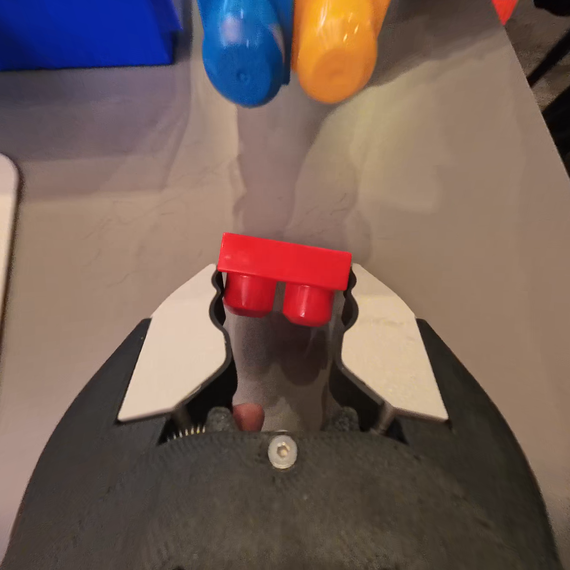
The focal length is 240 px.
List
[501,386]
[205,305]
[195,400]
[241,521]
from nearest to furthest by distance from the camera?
[241,521] < [195,400] < [205,305] < [501,386]

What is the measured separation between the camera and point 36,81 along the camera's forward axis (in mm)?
202

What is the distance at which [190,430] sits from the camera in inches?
2.59

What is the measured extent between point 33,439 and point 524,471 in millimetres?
230

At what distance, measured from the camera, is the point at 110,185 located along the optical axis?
0.600 feet

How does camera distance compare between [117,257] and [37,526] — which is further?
[117,257]

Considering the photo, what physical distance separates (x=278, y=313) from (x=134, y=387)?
4.21 inches

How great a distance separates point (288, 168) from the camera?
191 millimetres

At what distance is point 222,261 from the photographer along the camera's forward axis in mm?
114

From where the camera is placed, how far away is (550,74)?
1.208m

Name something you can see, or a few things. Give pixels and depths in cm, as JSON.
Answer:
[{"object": "grey bench", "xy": [123, 231], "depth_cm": 17.5}, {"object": "red block", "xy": [282, 271], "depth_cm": 11.4}]

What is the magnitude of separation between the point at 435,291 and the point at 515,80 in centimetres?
21.9

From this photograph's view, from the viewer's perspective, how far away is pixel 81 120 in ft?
0.639

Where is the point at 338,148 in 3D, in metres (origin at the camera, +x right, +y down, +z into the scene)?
(0.044, -0.112, 0.196)

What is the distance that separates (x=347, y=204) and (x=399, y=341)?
134mm

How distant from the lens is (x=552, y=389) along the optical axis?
0.158 metres

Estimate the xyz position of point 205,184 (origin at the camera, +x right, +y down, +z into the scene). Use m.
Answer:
(-0.062, -0.078, 0.185)

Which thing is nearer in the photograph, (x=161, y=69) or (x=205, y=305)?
(x=205, y=305)
